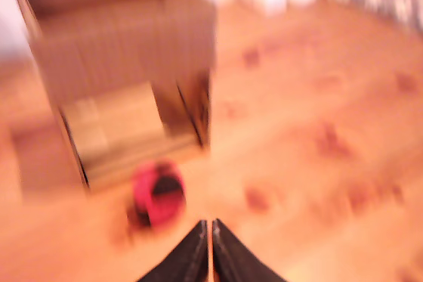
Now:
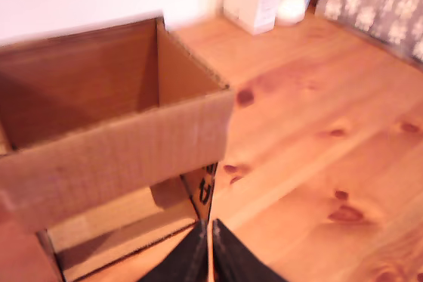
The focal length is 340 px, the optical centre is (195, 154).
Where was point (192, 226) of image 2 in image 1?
[193, 146]
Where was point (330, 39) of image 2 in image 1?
[338, 15]
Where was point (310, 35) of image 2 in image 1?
[319, 11]
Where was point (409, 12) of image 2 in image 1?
out of view
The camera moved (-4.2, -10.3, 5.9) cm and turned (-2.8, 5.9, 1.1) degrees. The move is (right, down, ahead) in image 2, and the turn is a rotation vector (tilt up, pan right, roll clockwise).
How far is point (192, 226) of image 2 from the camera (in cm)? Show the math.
Match in image 1: (193, 146)
Lens distortion: small
With the camera's turn undone = (193, 146) rotated by (2.8, -5.9, -1.1) degrees = (157, 130)
Shift in y = 130 - 226 = -96 px
Pixels from centre = 130 - 154 = -24 px
Depth = (focal length * move down - pixels from centre * move ahead) / shift = (340 * (-10.3) - (-24) * 5.9) / (-96) = (-3502 - (-141.6)) / (-96) = -3360.4 / (-96) = 35.0 cm
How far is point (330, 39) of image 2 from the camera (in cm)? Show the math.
Match in image 1: (338, 15)
Lens distortion: small
With the camera's turn undone = (338, 15) rotated by (2.8, -5.9, -1.1) degrees = (298, -2)
Shift in y = -2 - 39 = -41 px
Pixels from centre = -2 - 154 = -156 px
Depth = (focal length * move down - pixels from centre * move ahead) / shift = (340 * (-10.3) - (-156) * 5.9) / (-41) = (-3502 - (-920.4)) / (-41) = -2581.6 / (-41) = 63.0 cm
